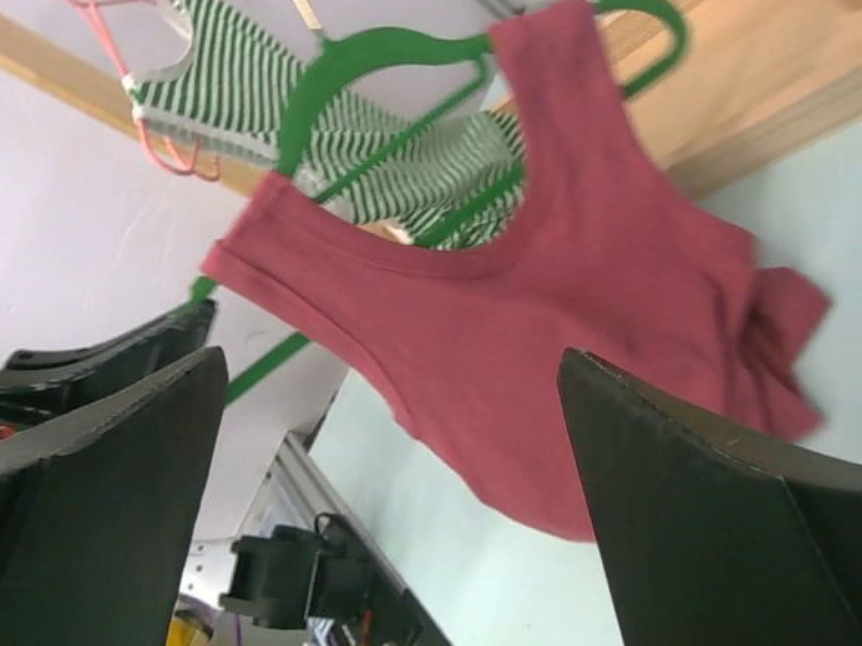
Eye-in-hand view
Tell me the along-axis distance from the gripper's tips to the green-and-white striped garment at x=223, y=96.
333 mm along the approach axis.
How much left-right adjustment before the fingers are lined up with the green-and-white striped garment?
Close to 137 mm left.
